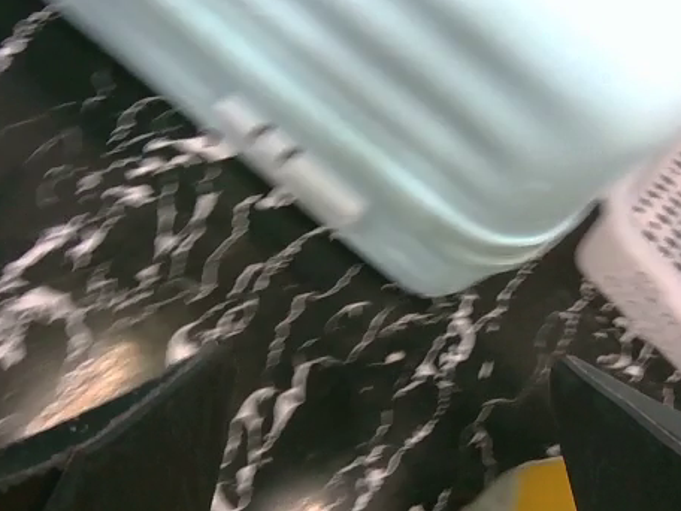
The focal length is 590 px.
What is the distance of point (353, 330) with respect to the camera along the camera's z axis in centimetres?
35.3

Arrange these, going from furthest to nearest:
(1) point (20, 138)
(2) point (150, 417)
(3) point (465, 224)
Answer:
1. (1) point (20, 138)
2. (3) point (465, 224)
3. (2) point (150, 417)

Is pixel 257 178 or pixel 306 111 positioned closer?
pixel 306 111

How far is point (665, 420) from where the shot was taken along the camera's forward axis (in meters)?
0.091

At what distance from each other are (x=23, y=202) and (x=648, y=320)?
1.280 ft

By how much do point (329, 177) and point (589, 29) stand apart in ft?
0.485

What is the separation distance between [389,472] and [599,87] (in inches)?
10.14

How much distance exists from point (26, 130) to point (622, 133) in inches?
12.98

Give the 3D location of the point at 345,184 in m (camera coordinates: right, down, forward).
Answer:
(0.003, -0.031, 0.264)

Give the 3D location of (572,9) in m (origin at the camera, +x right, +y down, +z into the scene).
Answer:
(0.054, -0.057, 0.135)

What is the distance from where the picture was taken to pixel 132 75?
1.231 feet

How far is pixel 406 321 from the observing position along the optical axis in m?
0.360

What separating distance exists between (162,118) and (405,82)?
22.8cm

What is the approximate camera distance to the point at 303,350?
0.346m

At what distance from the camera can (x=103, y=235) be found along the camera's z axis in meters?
0.346

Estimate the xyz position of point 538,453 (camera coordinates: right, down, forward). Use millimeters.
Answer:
(124, 124, 350)

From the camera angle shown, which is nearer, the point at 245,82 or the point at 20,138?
the point at 245,82

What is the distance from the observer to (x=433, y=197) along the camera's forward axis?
22.4 cm

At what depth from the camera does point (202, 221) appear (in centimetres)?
35.7

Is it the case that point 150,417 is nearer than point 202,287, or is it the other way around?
point 150,417

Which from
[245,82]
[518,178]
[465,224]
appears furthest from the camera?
[245,82]

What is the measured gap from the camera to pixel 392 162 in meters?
0.225

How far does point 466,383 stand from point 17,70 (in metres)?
0.326
